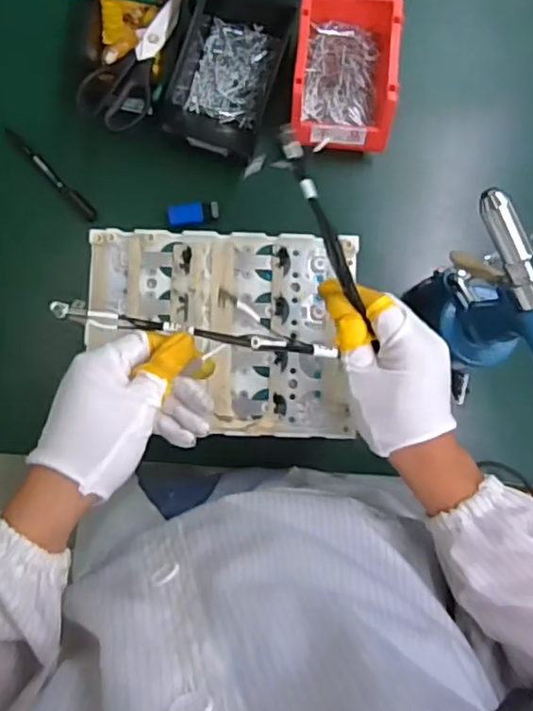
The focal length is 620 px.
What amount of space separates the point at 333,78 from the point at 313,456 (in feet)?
1.392

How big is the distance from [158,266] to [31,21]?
0.430 metres

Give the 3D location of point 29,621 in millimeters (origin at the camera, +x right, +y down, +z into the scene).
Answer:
(-135, 150, 358)

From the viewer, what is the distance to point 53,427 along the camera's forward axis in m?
0.388

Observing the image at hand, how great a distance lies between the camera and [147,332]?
419 mm

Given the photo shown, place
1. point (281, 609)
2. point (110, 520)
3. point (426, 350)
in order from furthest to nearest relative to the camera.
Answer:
point (110, 520) > point (426, 350) > point (281, 609)

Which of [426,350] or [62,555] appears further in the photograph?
[426,350]

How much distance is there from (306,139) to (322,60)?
0.295 feet

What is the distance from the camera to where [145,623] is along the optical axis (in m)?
0.337

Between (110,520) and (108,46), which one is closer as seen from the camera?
(110,520)

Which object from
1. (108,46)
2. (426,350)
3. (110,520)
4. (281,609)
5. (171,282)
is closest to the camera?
(281,609)

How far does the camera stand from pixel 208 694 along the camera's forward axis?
0.944 feet

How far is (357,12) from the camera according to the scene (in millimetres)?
695

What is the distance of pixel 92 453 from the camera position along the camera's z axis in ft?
1.239

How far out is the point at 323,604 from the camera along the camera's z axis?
0.335m

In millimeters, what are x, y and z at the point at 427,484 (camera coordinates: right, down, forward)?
(114, 90, 448)

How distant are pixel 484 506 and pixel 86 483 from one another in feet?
0.848

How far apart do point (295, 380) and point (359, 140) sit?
30.7cm

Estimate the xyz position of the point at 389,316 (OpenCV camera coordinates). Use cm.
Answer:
(8.4, -2.8, 43.1)

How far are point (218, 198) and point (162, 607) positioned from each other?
48.3cm

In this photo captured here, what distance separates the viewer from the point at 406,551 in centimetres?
48.0

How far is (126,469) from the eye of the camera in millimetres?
393

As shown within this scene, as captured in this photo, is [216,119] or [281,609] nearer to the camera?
[281,609]
